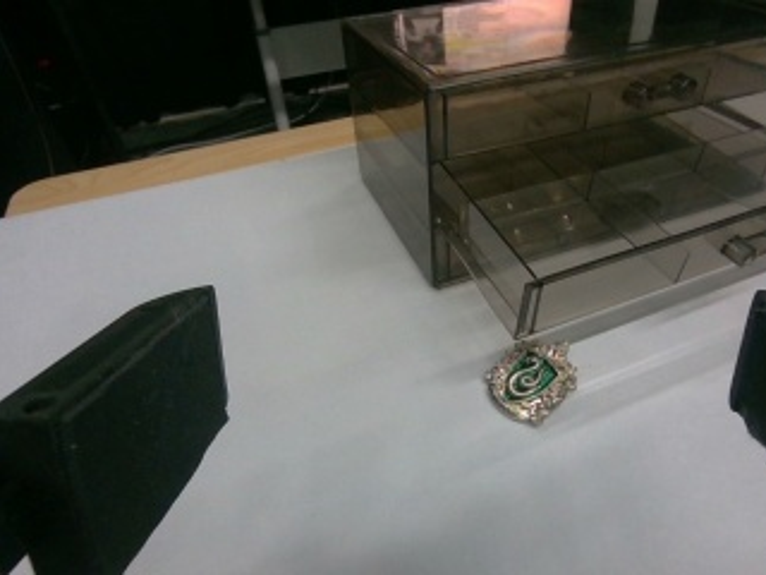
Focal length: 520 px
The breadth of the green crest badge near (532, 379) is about 3.8 cm.
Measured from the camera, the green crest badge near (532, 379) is 21.7 cm away.
